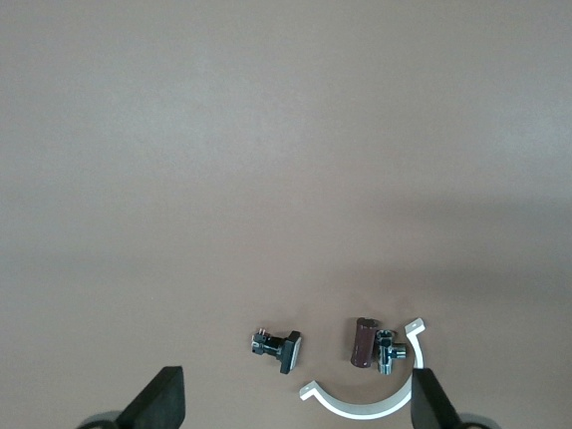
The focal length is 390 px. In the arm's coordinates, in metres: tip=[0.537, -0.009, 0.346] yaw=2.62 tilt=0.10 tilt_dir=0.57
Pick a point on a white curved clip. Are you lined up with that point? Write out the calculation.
White curved clip: at (384, 408)
Spot straight below the gripper: (326, 244)
Error right in the picture ≈ 0.078 m
Error up in the picture ≈ -0.232 m
Picture right, in the arm's axes = (cos(yaw), sin(yaw)) = (cos(2.62), sin(2.62)) = (-0.867, 0.498)
Picture up, in the arm's axes = (-sin(yaw), cos(yaw)) = (-0.498, -0.867)
Move = error right × picture right + error up × picture up = 0.078 × (-0.867, 0.498) + (-0.232) × (-0.498, -0.867) = (0.048, 0.240) m
Goal = tip + move = (0.537, -0.009) + (0.048, 0.240) = (0.585, 0.231) m
Distance to move = √(0.048² + 0.240²) = 0.245 m
Lined up (within 0.02 m)? 0.245 ≥ 0.02, so no
